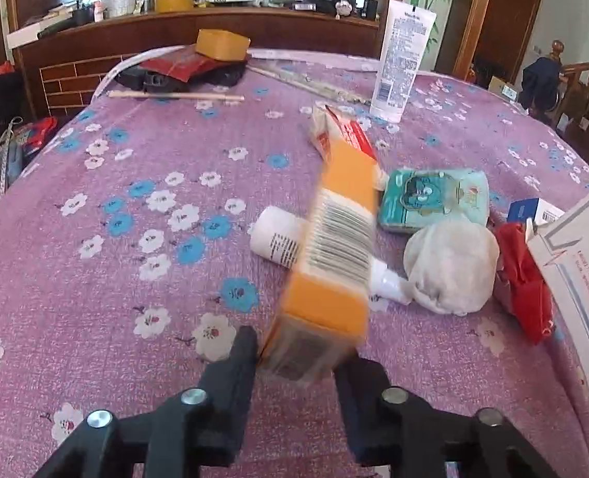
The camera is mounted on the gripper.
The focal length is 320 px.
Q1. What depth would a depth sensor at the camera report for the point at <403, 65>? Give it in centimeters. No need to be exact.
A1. Approximately 33 centimetres

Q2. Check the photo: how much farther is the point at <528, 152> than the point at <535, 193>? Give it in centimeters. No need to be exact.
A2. Approximately 13 centimetres

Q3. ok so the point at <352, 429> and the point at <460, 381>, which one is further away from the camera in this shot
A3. The point at <460, 381>

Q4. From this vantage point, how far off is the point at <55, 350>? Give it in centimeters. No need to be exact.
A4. Approximately 13 centimetres

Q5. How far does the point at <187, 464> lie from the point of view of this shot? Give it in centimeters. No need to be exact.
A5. Approximately 5 centimetres

